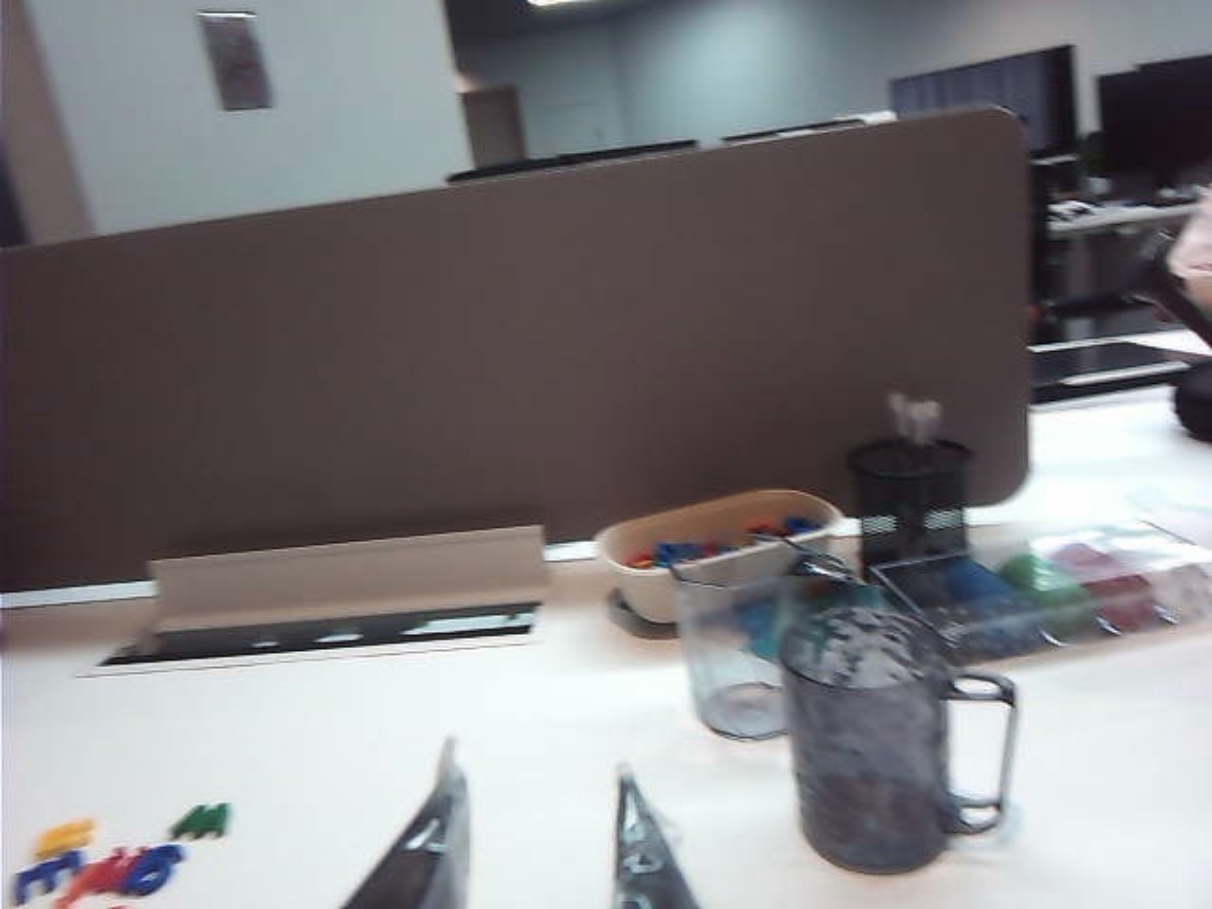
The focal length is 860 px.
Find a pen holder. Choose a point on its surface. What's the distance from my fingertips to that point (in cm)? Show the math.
Where the fingertips would meet: at (536, 787), depth ≈ 9.6 cm
Pen holder: at (911, 497), depth ≈ 64.3 cm
Ahead = object depth − fingertip depth = 64.3 − 9.6 = 54.7 cm
Right of the fingertips ≈ 22.9 cm
Down from the fingertips ≈ -0.3 cm
Straight-line distance = √(ahead² + right² + down²) = √(54.7² + 22.9² + (-0.3)²) = 59.3 cm
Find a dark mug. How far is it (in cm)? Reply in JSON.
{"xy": [891, 819], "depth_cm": 38.9}
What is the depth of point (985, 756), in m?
0.466
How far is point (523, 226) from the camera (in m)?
0.695
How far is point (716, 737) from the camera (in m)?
0.513
